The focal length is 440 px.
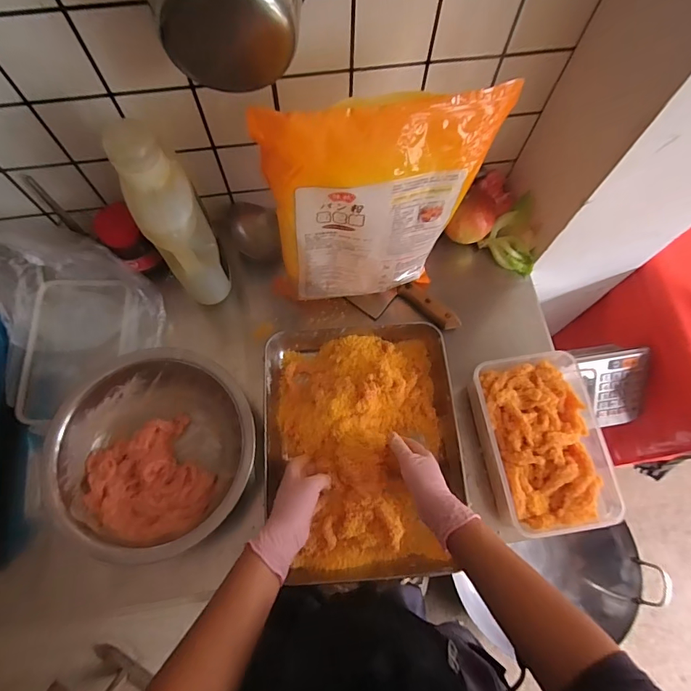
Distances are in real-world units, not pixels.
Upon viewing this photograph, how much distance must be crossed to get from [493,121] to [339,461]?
1.551ft

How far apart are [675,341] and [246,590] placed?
2.757 feet

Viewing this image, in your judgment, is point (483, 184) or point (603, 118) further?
point (483, 184)

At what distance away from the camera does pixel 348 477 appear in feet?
2.015

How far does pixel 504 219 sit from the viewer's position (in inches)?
29.36

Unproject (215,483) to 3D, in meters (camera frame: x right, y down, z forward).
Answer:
(-0.193, 0.205, 0.644)

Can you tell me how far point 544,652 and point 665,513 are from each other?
1337 millimetres

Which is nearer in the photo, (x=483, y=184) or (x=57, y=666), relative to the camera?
(x=483, y=184)

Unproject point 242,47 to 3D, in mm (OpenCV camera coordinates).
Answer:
(-97, -283, 413)

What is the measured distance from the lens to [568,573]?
1213 millimetres

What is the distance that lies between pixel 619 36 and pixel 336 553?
28.98 inches

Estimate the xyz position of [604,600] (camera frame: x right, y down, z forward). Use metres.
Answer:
(0.618, 0.608, 1.037)

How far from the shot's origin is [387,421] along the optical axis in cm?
66.6

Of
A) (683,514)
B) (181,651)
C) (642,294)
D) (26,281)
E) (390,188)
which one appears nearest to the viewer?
(181,651)

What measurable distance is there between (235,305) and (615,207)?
0.703 metres

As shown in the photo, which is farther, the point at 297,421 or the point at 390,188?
the point at 297,421

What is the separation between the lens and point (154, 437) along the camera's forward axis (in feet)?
2.125

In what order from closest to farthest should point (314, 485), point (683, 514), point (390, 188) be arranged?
point (390, 188)
point (314, 485)
point (683, 514)

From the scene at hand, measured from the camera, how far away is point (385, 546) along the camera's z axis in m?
0.607

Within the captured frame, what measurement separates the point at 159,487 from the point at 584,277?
34.68 inches

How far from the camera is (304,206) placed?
510mm

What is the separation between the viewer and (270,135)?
0.428m

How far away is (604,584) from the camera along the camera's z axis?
110.9 centimetres
